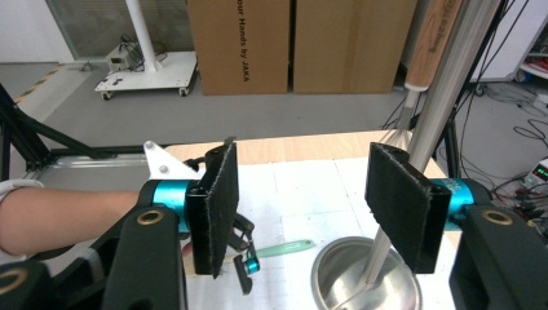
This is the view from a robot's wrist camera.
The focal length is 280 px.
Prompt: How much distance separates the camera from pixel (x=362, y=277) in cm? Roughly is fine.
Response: 38 centimetres

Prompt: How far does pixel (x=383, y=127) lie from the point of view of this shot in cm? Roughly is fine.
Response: 172 centimetres

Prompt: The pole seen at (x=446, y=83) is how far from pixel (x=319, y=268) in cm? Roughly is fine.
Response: 31 centimetres

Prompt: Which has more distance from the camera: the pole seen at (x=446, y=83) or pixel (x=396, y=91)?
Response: pixel (x=396, y=91)

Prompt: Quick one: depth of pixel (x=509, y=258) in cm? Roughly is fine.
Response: 5 centimetres

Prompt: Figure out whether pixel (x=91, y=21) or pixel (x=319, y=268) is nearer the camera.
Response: pixel (x=319, y=268)

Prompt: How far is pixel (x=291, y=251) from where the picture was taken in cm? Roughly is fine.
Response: 43 centimetres

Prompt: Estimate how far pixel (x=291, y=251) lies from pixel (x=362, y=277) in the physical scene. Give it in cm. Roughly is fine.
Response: 11 centimetres

